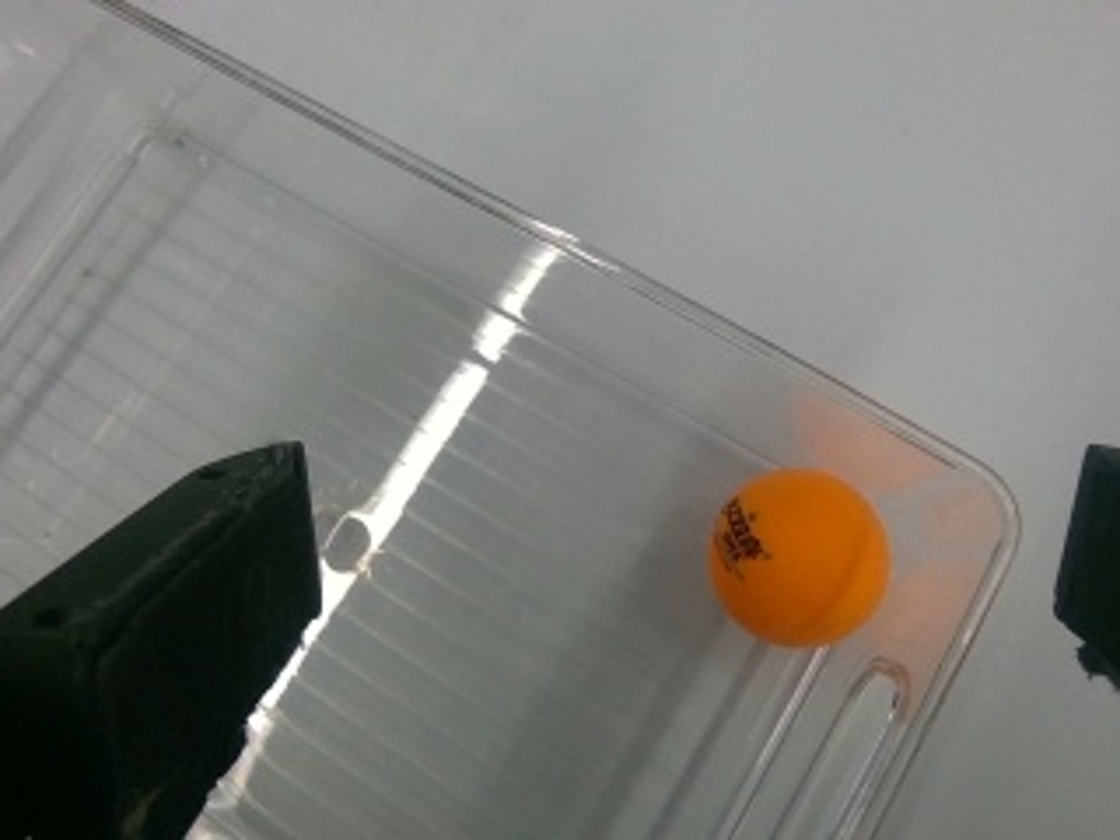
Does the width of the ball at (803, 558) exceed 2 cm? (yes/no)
Yes.
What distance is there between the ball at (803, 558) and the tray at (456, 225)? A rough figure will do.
Around 0.14 m, point to point.
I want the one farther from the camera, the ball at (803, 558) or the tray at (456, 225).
The tray is farther.
